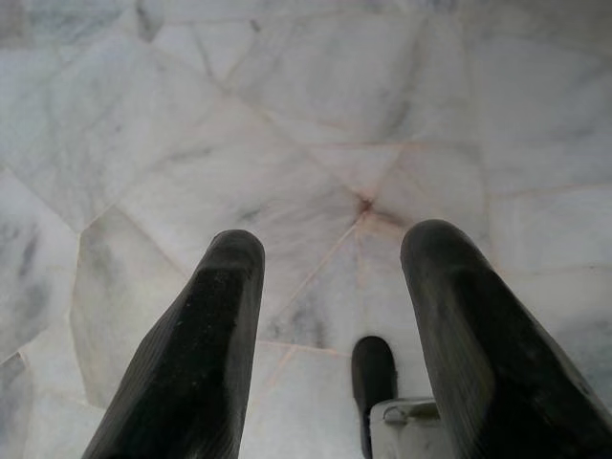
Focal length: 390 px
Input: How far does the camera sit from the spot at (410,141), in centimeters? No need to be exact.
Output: 72cm.
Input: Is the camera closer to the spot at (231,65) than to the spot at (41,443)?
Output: Nope.
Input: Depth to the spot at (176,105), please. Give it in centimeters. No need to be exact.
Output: 78cm.
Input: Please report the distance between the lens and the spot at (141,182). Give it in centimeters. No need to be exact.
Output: 73cm.
